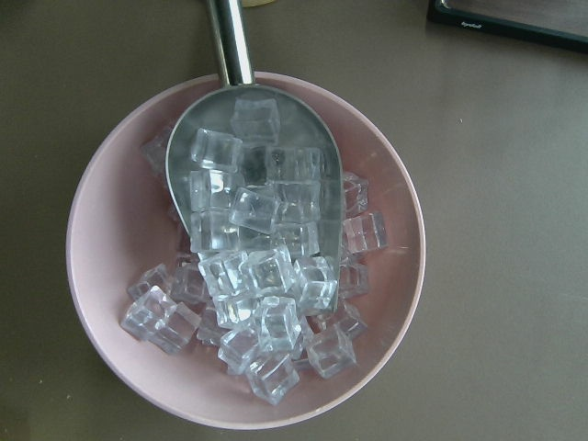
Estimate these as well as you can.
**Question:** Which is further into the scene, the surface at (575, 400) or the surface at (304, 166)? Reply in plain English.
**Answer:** Checking the surface at (575, 400) against the surface at (304, 166), the farther from the camera turns out to be the surface at (575, 400).

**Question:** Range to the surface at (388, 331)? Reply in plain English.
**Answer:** The range from the camera to the surface at (388, 331) is 254 millimeters.

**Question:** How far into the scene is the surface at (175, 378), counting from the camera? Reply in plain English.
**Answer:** From the lens, the surface at (175, 378) is about 262 millimeters away.

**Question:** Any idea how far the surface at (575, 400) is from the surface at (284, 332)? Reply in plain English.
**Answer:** Measured point to point, the surface at (575, 400) and the surface at (284, 332) are 270 millimeters apart.

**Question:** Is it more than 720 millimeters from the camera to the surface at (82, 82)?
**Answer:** Nope.

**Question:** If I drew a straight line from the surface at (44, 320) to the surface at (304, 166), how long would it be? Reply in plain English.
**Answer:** Between the surface at (44, 320) and the surface at (304, 166), the distance is 243 millimeters.

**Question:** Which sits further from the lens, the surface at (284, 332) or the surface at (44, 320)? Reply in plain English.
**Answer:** Looking at the surface at (44, 320) and the surface at (284, 332), the one further back is the surface at (44, 320).

